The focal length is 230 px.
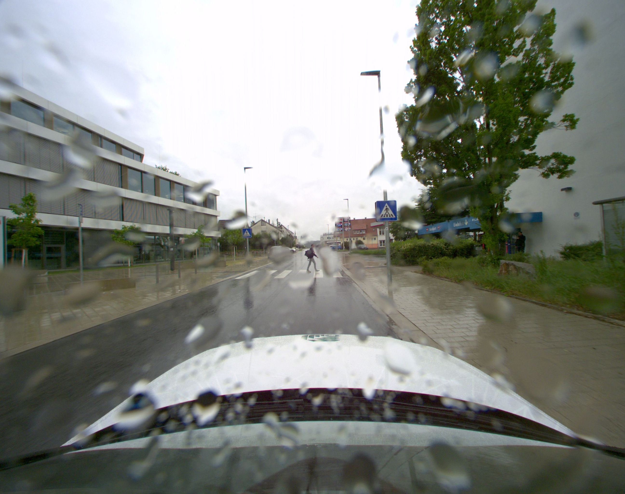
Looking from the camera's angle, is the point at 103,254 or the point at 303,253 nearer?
the point at 303,253

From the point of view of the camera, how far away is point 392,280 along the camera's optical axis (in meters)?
16.7

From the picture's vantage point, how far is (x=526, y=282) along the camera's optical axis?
232 inches

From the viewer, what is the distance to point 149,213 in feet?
110

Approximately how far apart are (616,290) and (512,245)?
1470cm

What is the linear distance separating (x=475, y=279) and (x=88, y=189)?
36.8 metres

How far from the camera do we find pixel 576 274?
587 centimetres

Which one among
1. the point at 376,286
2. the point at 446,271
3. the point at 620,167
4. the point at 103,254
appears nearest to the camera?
the point at 376,286

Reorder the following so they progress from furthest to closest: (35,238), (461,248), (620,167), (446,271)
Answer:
(35,238), (461,248), (620,167), (446,271)

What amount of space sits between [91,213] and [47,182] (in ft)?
14.7

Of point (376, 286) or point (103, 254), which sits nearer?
point (376, 286)

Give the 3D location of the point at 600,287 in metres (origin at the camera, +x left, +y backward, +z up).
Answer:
(-5.39, -4.44, -0.78)

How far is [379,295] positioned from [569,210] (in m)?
13.1

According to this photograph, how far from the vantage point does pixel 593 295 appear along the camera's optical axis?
4513 millimetres

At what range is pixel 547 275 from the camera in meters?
5.64

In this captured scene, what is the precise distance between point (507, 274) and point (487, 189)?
16.4ft

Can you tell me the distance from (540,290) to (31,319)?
11.6 meters

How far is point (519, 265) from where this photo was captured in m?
6.41

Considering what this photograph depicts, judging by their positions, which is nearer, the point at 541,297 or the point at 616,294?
the point at 616,294

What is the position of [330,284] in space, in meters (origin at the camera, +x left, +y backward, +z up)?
(-0.54, -9.21, -1.49)

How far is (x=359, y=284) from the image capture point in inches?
349

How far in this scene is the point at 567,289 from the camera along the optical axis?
509cm

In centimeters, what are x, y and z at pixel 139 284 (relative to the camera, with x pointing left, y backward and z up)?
(789, -1043, -172)
